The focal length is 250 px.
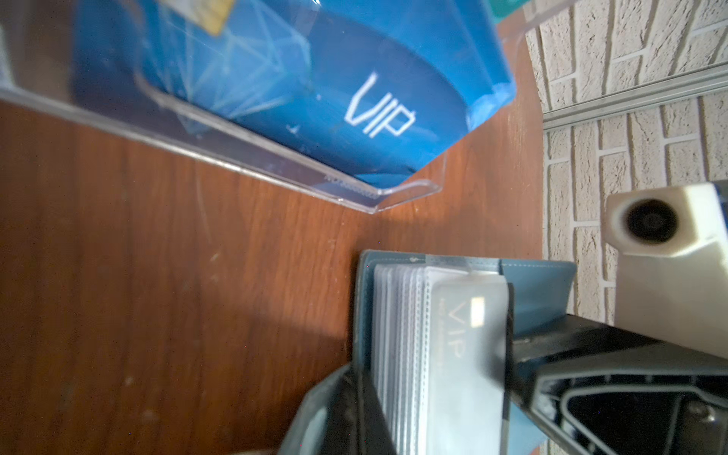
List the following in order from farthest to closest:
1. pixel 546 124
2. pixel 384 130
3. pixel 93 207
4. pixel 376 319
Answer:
pixel 546 124 → pixel 376 319 → pixel 384 130 → pixel 93 207

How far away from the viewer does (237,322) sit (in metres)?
0.07

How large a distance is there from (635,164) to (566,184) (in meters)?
0.11

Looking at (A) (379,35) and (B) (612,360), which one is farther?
(B) (612,360)

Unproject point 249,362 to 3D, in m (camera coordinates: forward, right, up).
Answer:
(0.071, -0.030, -0.033)

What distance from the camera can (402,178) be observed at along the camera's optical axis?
0.10 metres

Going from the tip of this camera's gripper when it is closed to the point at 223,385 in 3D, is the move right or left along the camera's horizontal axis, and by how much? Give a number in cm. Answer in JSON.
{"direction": "left", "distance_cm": 3.3}

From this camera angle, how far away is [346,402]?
76mm

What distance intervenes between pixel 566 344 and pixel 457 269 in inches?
3.18

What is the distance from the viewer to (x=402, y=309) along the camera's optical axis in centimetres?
8.8

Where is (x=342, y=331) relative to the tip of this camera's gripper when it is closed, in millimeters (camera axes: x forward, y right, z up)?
(4, -5, 17)

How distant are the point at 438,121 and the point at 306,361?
0.08 m

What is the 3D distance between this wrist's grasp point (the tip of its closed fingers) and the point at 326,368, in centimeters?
1.2

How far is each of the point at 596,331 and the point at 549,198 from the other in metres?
0.60

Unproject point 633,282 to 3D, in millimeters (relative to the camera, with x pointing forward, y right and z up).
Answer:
(143, 155, -24)

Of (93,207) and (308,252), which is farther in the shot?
(308,252)

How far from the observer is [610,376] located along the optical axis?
102 millimetres

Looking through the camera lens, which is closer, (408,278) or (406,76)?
(406,76)

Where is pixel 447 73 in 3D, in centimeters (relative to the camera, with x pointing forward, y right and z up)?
(6.2, 2.2, 3.7)

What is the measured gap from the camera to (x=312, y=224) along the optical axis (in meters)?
0.09

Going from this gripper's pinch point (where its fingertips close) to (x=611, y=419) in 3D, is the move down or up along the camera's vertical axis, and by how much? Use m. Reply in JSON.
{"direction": "down", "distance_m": 0.026}

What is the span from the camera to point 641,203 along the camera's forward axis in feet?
0.42

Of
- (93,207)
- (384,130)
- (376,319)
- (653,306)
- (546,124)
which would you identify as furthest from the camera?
(546,124)

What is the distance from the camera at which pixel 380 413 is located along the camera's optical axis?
71 mm

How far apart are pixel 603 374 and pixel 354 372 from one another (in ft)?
0.32

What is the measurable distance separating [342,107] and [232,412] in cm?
7.8

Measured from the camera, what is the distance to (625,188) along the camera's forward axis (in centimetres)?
53.2
